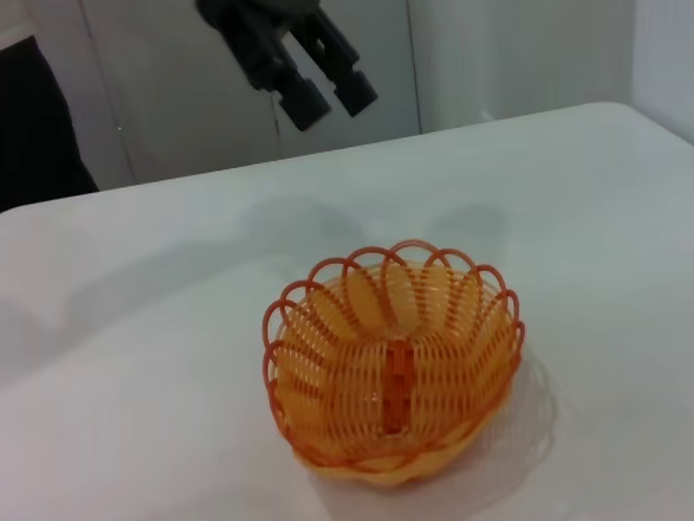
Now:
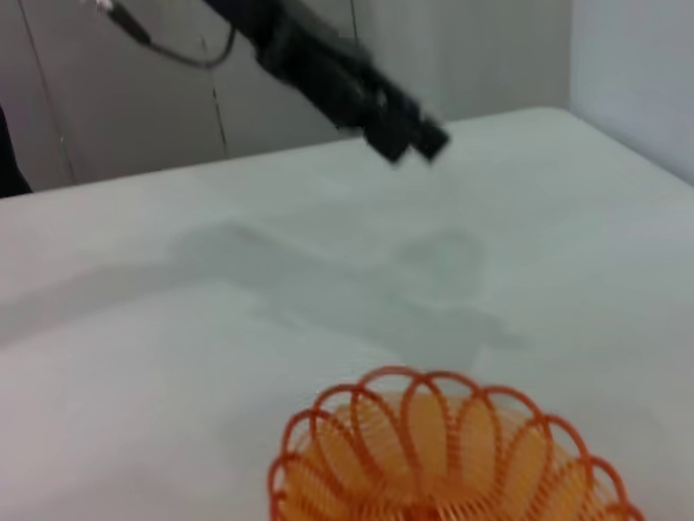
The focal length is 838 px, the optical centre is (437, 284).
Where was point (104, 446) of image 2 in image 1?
[153, 461]
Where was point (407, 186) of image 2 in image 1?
[462, 186]
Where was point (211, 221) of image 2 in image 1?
[263, 223]
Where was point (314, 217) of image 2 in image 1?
[366, 219]
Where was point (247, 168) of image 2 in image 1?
[300, 167]
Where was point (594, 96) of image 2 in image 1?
[658, 90]
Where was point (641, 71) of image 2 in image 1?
out of view
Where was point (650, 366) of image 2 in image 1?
out of view
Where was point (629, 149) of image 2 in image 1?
out of view
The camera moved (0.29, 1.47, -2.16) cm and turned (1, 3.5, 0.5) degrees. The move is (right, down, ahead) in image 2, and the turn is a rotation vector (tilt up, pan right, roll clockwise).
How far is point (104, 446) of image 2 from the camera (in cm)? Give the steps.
In image 1: (153, 461)
Lens distortion: small
Corrected for the turn = (153, 461) rotated by (-1, -3.5, -0.5) degrees = (95, 483)
Parallax in y = 483 - 446 = 37 px
Pixels from centre = 483 - 284 = 199 px
Depth = (focal length * move down - pixels from centre * move ahead) / parallax = (838 * 1.47 - 199 * (-2.16)) / 37 = (1231.86 - (-429.84)) / 37 = 1661.7 / 37 = 44.9 cm
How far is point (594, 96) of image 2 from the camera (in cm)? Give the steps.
In image 1: (658, 90)
Lens distortion: small
Corrected for the turn = (658, 90) rotated by (-1, -3.5, -0.5) degrees = (602, 106)
Parallax in y = 106 - 96 = 10 px
Pixels from centre = 106 - 284 = -178 px
Depth = (focal length * move down - pixels from centre * move ahead) / parallax = (838 * 1.47 - (-178) * (-2.16)) / 10 = (1231.86 - 384.48) / 10 = 847.38 / 10 = 84.7 cm
